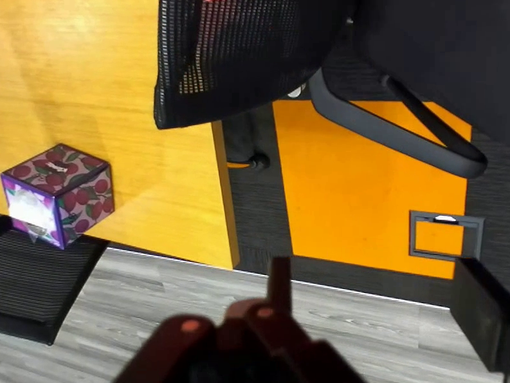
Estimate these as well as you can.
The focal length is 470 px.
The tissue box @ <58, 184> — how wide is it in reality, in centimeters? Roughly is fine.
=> 18 centimeters
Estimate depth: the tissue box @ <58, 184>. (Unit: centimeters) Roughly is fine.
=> 77 centimeters
